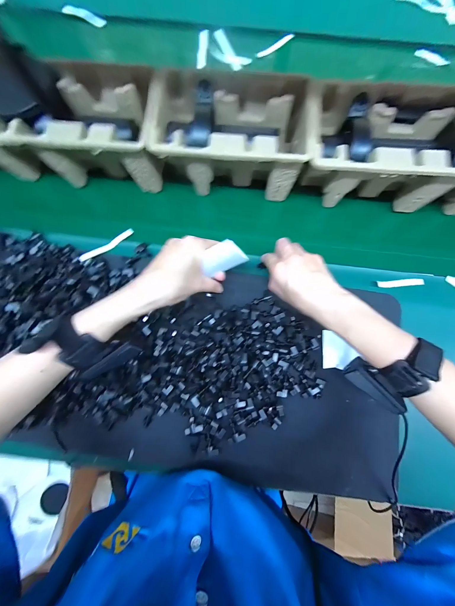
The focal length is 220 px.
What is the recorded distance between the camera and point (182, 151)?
308 millimetres

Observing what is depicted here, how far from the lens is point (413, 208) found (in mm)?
391

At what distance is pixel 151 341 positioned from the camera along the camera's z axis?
33.4 centimetres

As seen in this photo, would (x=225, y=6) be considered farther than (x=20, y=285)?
Yes

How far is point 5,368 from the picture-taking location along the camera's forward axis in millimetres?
194

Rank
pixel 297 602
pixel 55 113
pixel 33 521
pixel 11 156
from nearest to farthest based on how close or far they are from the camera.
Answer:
pixel 297 602
pixel 55 113
pixel 11 156
pixel 33 521

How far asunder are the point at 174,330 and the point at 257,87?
38.9 centimetres

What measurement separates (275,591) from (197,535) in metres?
0.083

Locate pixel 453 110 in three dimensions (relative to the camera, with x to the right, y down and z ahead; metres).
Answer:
(0.315, -0.268, 0.312)

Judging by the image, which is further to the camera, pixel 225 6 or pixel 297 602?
pixel 225 6

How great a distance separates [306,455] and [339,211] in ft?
1.378

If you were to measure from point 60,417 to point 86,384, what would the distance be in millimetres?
61

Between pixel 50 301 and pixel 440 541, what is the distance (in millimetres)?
490

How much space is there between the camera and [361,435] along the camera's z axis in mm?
331

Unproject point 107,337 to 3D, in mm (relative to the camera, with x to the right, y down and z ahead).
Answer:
(-121, 35, 226)

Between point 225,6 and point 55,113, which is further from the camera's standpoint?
point 225,6

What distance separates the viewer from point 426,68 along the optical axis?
1.517 feet

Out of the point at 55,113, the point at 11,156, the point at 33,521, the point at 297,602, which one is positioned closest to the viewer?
the point at 297,602

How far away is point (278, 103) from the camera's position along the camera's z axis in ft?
1.069

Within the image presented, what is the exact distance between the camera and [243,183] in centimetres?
40.7

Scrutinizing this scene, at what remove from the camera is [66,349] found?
0.670 feet

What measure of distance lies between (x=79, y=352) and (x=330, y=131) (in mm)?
471

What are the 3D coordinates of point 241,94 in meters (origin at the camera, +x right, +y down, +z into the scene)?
(0.022, -0.315, 0.338)
